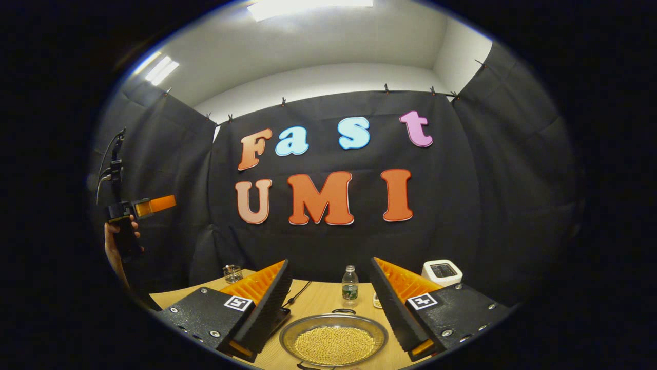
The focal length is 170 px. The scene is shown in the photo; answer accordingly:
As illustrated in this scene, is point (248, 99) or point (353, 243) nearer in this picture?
point (353, 243)

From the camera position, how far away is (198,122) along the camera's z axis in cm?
78.2

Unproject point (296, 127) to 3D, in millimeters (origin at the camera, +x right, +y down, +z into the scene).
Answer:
(-186, -393, 849)

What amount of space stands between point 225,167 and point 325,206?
68.6 cm

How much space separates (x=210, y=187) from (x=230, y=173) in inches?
7.34

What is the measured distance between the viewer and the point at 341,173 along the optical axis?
2.531 ft

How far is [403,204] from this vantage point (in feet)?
2.31

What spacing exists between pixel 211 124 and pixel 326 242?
1.17m

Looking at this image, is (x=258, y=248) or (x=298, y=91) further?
(x=298, y=91)

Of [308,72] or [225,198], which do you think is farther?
[308,72]

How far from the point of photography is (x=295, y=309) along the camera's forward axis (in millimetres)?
416

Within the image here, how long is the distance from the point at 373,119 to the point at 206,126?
1094 millimetres

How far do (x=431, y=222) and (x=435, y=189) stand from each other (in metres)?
0.18

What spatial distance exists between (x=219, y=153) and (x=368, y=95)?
1017 mm

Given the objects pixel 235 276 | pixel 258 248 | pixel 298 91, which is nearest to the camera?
pixel 235 276

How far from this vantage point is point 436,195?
67.3cm

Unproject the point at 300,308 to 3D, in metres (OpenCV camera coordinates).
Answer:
(-0.104, 0.477, 0.426)

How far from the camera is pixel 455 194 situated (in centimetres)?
64.7

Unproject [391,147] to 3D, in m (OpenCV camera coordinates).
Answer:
(0.302, -0.227, 0.734)

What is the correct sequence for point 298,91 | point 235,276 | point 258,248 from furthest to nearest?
point 298,91, point 258,248, point 235,276

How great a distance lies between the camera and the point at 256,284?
0.09 meters

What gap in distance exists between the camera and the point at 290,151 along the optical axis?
2.752 ft

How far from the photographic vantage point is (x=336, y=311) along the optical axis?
38.7 centimetres
